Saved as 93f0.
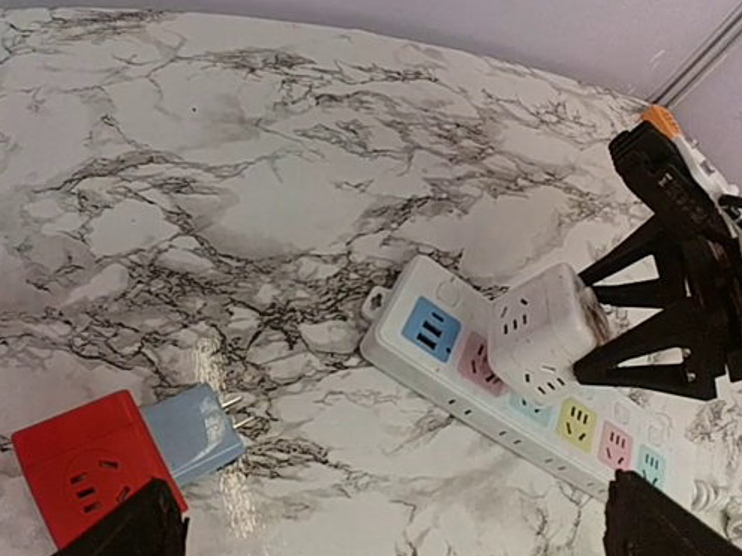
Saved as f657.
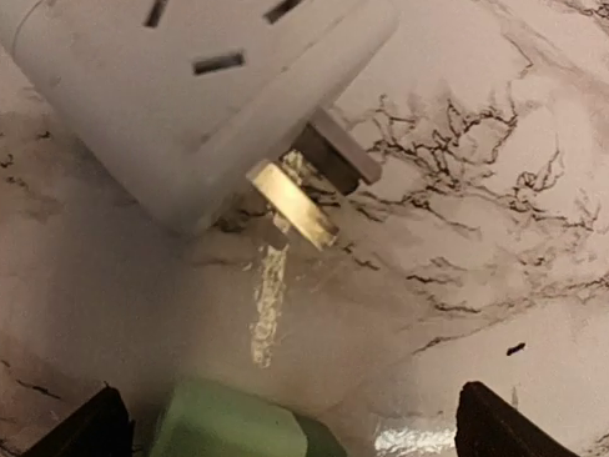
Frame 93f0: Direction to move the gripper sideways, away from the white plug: left.
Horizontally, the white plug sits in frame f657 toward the left.
